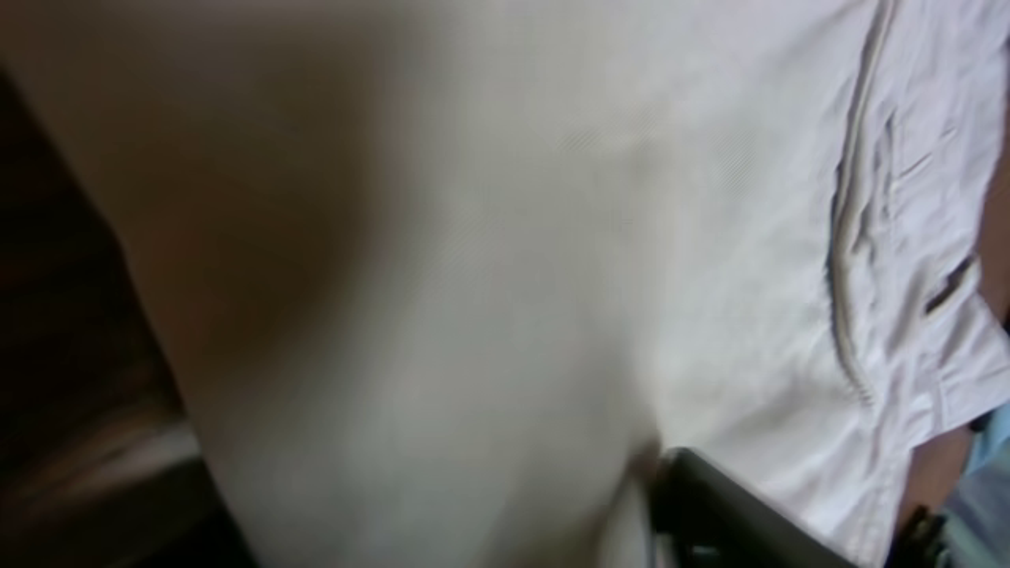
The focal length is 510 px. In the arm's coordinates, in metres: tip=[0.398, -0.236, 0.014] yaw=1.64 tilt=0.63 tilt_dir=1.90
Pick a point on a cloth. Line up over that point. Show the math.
Cloth: pixel (538, 235)
Spot straight below the gripper: (498, 463)
Gap right in the picture ≈ 0.017 m
Gap up in the picture ≈ 0.040 m
Picture right, in the arm's axes = (cos(yaw), sin(yaw)) = (cos(1.64), sin(1.64)) = (-0.069, 0.998)
Picture up, in the arm's axes = (-sin(yaw), cos(yaw)) = (-0.998, -0.069)
Move = gap right × picture right + gap up × picture up = 0.017 × (-0.069, 0.998) + 0.040 × (-0.998, -0.069) = (-0.041, 0.014) m
New position = tip + move = (0.398, -0.236) + (-0.041, 0.014) = (0.357, -0.222) m
Distance to move = √((-0.041)² + 0.014²) = 0.043 m
Already lined up (within 0.02 m)? 0.043 ≥ 0.02, so no
